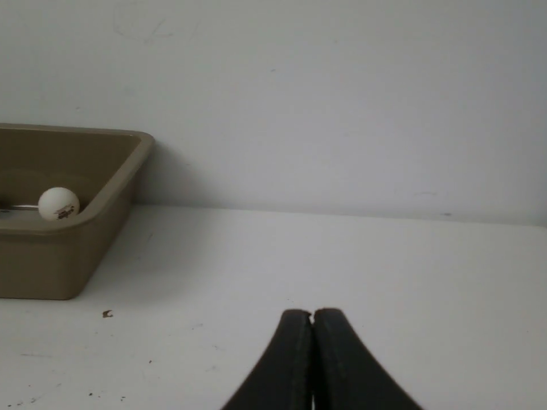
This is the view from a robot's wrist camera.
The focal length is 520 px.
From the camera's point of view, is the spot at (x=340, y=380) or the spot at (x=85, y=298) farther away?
the spot at (x=85, y=298)
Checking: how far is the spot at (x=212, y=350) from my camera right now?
about 410 millimeters
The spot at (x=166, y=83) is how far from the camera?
about 567 millimeters
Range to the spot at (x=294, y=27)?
about 530 millimeters
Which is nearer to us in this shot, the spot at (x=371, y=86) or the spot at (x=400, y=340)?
the spot at (x=400, y=340)
